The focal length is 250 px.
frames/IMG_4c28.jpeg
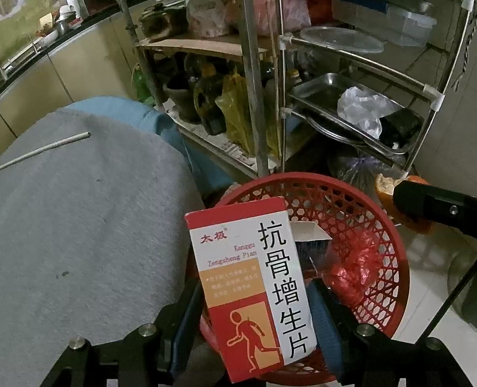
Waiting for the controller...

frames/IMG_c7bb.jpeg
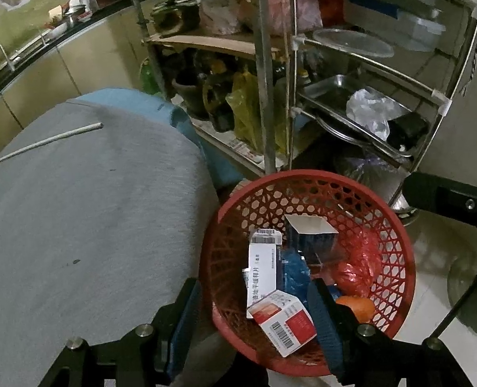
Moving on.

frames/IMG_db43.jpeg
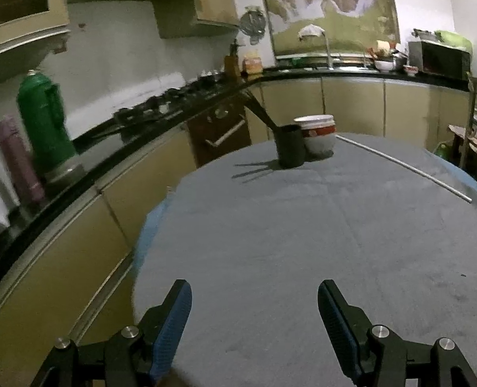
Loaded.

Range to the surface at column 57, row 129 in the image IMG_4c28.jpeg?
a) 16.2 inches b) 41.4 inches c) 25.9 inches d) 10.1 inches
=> a
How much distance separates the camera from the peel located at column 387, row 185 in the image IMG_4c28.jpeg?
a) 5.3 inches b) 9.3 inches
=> a
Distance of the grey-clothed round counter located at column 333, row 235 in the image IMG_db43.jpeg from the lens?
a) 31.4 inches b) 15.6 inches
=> b
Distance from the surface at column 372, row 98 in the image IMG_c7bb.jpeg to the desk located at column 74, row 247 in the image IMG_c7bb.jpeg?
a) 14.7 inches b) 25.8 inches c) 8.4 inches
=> b
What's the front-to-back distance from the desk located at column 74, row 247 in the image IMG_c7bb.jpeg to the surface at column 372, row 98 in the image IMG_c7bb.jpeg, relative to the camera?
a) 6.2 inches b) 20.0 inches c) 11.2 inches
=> c
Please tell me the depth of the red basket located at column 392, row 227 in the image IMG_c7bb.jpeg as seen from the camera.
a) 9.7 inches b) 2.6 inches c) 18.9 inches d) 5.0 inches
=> a
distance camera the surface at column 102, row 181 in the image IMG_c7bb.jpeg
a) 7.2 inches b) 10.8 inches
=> b
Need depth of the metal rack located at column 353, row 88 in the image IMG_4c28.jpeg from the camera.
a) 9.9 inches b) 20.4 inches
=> b
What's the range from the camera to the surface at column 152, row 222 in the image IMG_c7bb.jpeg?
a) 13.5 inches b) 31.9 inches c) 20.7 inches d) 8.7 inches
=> d
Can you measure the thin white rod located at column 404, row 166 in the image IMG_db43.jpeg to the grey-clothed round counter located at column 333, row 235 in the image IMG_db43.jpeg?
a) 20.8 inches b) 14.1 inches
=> b
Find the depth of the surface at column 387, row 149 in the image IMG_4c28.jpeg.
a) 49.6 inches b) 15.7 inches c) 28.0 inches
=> b
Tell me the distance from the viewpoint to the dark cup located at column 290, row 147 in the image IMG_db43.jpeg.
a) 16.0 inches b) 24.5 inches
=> b
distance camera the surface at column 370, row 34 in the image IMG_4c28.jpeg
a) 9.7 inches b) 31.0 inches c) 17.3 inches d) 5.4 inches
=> c
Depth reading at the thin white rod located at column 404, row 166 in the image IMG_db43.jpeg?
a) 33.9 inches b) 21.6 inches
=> b
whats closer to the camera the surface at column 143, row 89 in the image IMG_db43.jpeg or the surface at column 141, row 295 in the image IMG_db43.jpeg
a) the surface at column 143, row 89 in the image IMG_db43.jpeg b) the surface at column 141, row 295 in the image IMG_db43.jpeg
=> b
